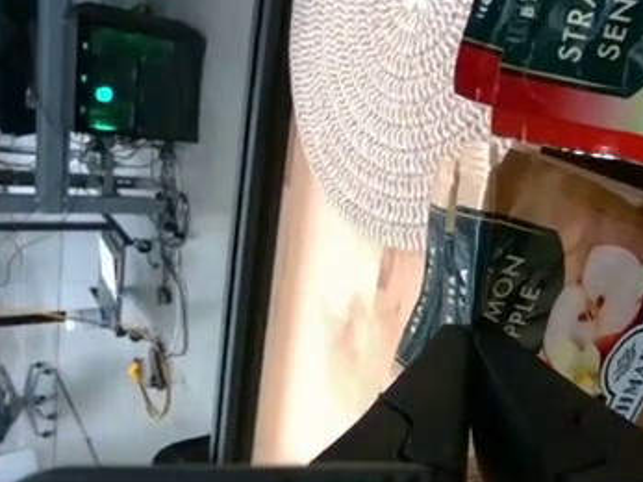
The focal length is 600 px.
Is the distance from the camera to the spot at [289, 251] smaller than the distance from the camera to the beige apple sachet at [608, 345]? Yes or no? No
Depth-wise, the spot at [112, 69] or the spot at [558, 223]: which comes first? The spot at [558, 223]
Please tell me whether the spot at [221, 10] or the spot at [262, 71] is farther from the camera. The spot at [221, 10]
Is the spot at [336, 147] farther from the camera than the spot at [50, 355], or is it the other way around? The spot at [50, 355]
Give an estimate of the distance between the spot at [558, 223] and the beige apple sachet at [608, 345]. Around 2.6 centimetres
